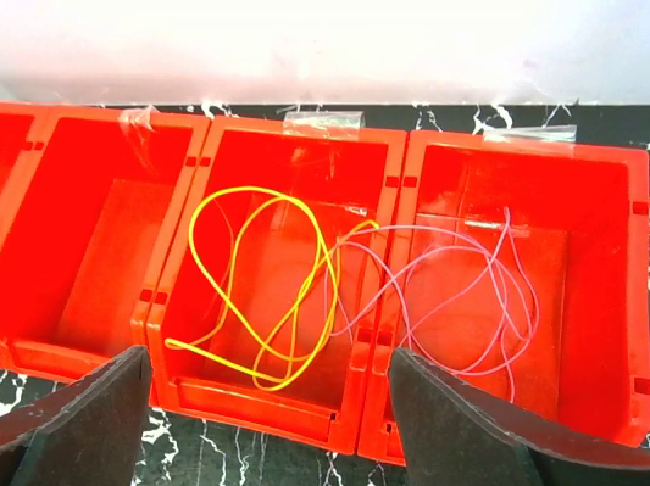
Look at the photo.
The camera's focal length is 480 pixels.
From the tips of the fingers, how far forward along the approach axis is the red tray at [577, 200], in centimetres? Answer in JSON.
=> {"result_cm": 13.9}
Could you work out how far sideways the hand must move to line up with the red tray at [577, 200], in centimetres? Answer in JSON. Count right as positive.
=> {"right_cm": 17.9}
